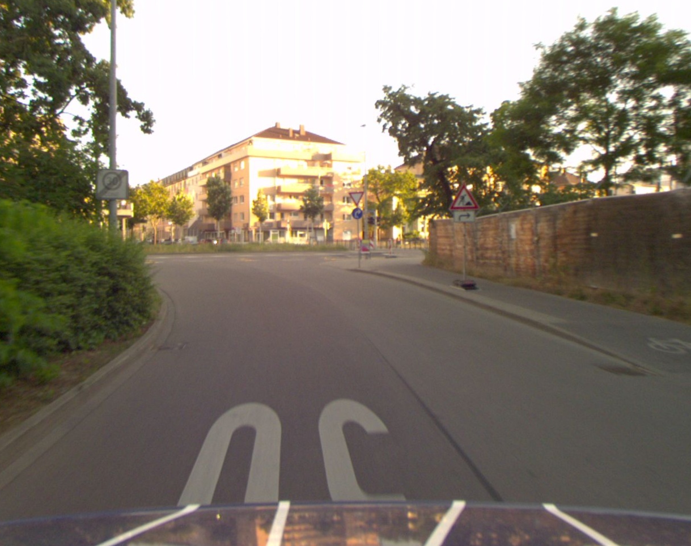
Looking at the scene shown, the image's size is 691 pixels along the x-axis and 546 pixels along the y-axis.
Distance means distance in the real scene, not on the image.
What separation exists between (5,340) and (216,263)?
23769 mm

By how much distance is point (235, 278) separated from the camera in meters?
19.7

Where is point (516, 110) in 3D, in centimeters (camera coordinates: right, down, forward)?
(456, -447, 1461)

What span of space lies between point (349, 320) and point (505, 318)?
3073 mm

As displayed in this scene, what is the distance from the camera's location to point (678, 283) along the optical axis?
1011 cm

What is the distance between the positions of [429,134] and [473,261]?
647 centimetres

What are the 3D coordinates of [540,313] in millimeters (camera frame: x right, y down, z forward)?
(3870, 790, 11194)

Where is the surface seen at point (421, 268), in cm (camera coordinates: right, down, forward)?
(321, -26, 2383)

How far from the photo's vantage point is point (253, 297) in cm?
1407

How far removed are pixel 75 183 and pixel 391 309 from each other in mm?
7236

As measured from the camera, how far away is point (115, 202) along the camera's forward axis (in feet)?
31.7

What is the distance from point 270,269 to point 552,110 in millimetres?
14529

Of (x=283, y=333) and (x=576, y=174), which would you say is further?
(x=576, y=174)

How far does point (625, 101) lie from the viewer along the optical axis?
47.4ft

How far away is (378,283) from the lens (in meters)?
18.4

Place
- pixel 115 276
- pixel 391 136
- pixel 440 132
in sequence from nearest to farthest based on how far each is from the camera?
1. pixel 115 276
2. pixel 440 132
3. pixel 391 136

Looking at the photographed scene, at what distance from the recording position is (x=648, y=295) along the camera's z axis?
1066 cm

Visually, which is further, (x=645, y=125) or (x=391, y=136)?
(x=391, y=136)

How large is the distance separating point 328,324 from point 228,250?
104ft

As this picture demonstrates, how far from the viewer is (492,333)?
380 inches

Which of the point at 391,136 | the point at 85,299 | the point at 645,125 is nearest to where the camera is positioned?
the point at 85,299

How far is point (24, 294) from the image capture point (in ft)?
16.4
